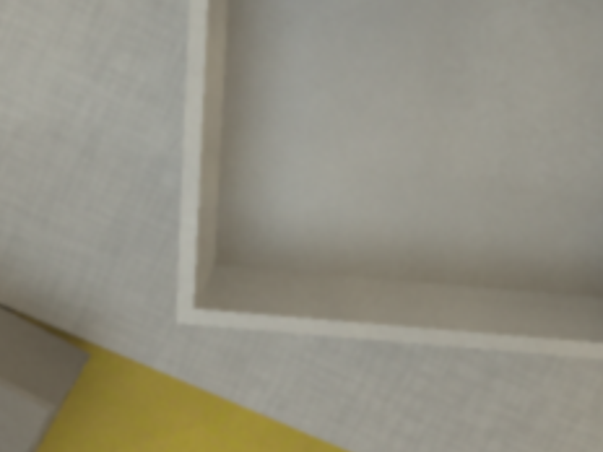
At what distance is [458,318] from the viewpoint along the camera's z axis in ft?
0.912

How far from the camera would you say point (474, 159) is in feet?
0.949

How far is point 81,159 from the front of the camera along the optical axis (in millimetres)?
302

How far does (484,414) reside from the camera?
316 mm

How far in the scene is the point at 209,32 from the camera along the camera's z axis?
0.256 meters

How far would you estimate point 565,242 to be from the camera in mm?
294

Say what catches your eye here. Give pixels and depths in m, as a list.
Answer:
- tray (440,128): 0.287 m
